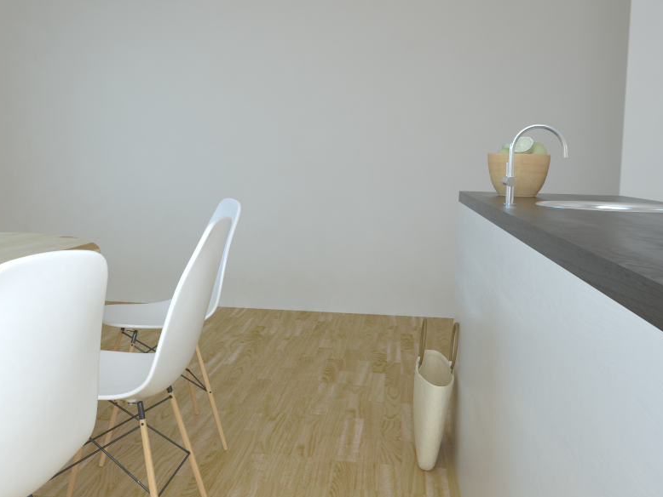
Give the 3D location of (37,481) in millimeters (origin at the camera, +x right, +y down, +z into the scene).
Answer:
(-507, 401, 1295)

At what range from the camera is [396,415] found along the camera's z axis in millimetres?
3179

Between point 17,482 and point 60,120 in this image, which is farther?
point 60,120

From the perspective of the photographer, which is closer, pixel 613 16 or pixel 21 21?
pixel 613 16

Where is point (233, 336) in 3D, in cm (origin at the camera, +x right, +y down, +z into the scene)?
(-58, 52, 447)

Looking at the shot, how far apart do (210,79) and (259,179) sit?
770 mm

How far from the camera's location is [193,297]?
186cm

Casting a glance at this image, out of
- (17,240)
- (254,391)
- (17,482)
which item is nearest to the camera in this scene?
(17,482)

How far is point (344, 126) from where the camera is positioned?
5.13 metres

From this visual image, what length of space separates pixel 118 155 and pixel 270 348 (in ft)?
6.59

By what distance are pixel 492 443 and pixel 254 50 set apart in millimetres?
3946

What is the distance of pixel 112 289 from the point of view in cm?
541

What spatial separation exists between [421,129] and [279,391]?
2345mm

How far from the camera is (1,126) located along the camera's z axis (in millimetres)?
5347

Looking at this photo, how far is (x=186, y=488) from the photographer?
2.42 meters

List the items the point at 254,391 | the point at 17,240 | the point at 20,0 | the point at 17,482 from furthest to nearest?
the point at 20,0
the point at 254,391
the point at 17,240
the point at 17,482

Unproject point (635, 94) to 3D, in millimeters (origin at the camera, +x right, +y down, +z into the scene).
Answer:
(1457, -743, 3650)

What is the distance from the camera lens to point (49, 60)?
17.3 feet

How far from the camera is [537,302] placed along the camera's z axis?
1.25m

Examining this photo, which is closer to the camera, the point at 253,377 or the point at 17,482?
the point at 17,482

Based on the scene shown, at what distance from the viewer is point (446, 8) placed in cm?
499

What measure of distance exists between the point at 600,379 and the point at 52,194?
16.7ft

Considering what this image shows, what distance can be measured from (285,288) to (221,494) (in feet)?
9.69
